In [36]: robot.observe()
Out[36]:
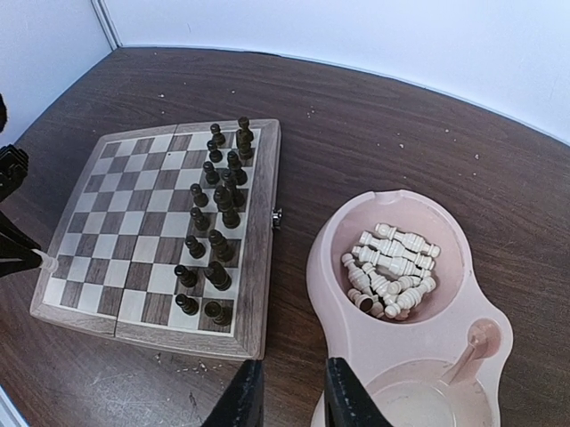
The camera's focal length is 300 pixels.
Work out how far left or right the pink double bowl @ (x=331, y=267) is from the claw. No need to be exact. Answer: Right by 3 cm
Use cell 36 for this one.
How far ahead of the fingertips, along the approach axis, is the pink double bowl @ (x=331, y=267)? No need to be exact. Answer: 14 cm
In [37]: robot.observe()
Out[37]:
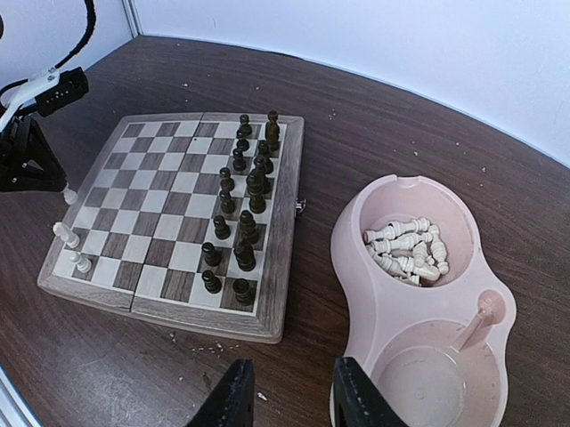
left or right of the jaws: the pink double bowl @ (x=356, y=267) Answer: Right
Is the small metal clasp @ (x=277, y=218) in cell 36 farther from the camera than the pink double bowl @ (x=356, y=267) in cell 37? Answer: Yep
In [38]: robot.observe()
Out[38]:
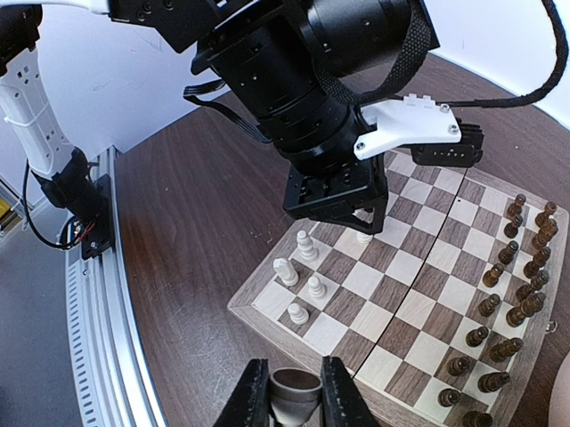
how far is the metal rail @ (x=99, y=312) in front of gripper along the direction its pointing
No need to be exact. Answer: 20 cm
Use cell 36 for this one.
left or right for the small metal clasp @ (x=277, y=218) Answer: Left
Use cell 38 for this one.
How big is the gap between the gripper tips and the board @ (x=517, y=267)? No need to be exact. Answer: 26 cm
